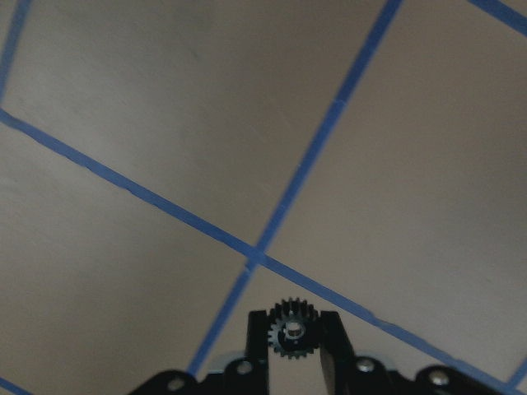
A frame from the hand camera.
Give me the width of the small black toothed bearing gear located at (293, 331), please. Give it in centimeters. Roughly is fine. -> about 2 cm
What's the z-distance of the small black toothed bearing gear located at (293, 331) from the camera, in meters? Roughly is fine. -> about 0.15 m
